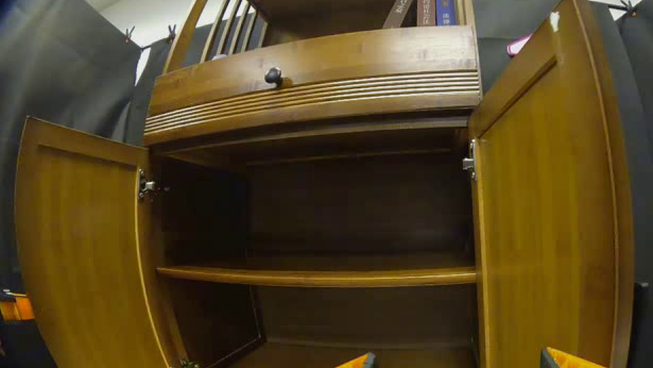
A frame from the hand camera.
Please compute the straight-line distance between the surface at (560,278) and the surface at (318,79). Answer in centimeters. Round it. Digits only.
41
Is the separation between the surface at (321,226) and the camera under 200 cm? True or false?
true
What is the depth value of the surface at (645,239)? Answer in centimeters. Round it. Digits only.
70
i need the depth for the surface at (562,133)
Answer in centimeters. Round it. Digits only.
16
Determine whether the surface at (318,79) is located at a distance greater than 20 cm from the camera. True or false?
true
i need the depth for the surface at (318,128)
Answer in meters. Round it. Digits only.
0.46
